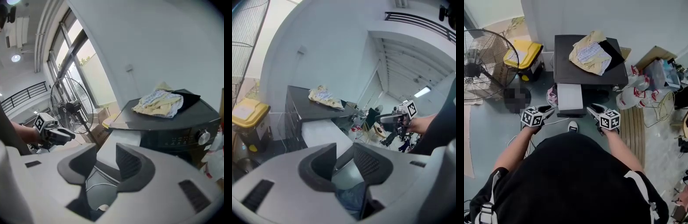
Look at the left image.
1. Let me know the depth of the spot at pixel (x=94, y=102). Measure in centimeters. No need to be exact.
About 194 cm.
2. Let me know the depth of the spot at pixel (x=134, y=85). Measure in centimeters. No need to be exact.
About 89 cm.
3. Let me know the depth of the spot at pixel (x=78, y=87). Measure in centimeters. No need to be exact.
About 199 cm.
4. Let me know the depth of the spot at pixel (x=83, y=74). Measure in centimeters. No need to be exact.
About 166 cm.
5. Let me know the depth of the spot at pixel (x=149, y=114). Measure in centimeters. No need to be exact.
About 33 cm.
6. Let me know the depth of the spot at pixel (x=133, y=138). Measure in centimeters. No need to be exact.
About 31 cm.
